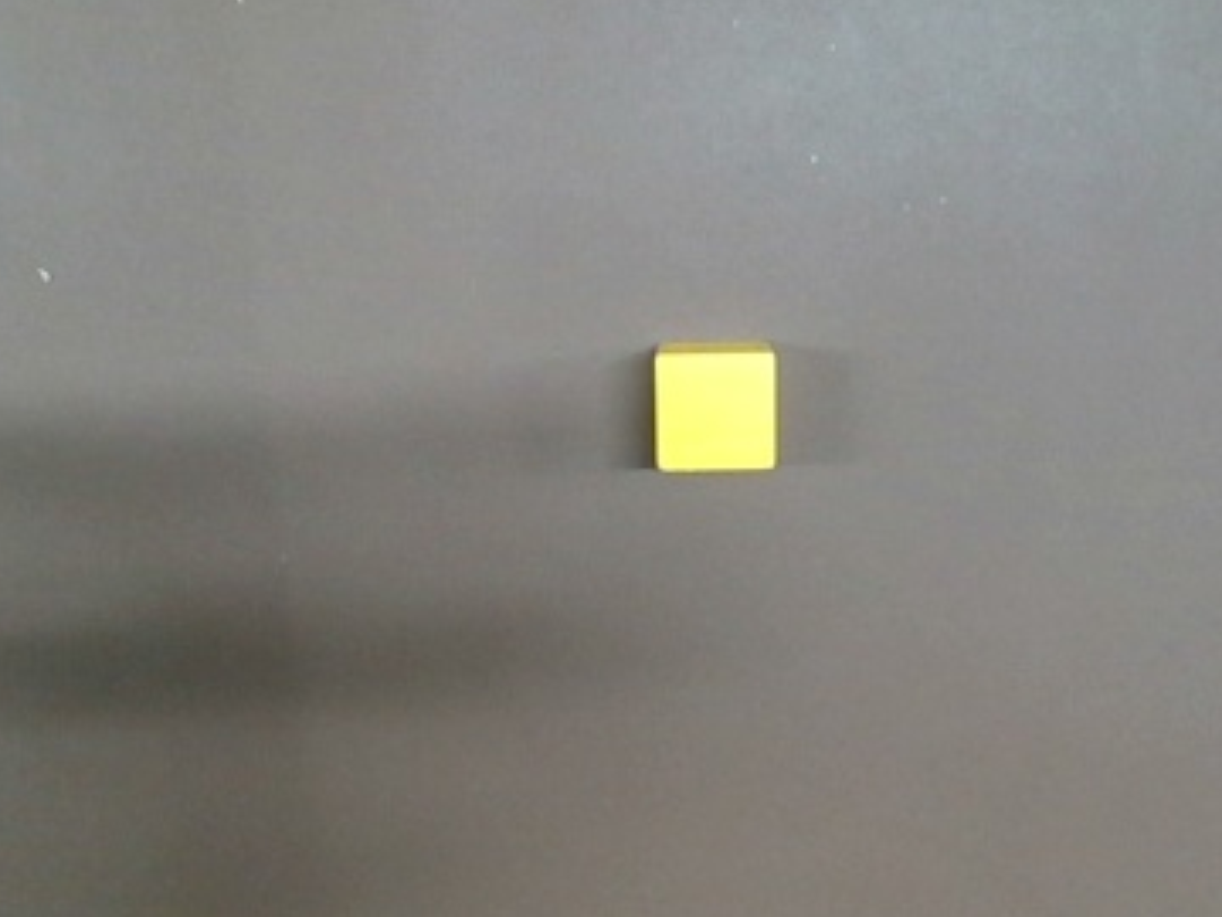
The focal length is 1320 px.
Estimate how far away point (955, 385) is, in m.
0.589
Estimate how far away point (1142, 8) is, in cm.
54.9
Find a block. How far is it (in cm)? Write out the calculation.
Position in the image: (714, 388)
Endpoints: (716, 344), (716, 470)
Span in pixels = 470 - 344 = 126 px
Real span ≈ 5.2 cm
Distance from the camera = focal length × real span / span in pixels = 1320 × 5.2 / 126 = 54.5 cm
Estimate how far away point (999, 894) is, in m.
0.648
